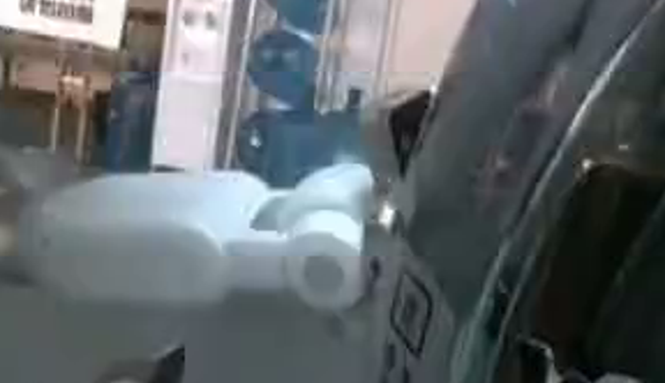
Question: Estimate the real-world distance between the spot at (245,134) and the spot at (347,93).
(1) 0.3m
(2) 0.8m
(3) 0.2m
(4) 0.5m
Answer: 4

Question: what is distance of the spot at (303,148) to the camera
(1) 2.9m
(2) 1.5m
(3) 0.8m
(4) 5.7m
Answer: 1

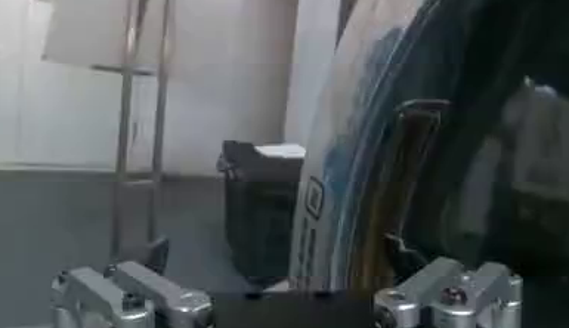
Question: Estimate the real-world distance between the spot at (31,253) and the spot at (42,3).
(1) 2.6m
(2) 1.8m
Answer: 2

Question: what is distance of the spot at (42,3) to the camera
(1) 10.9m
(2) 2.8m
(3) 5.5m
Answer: 2

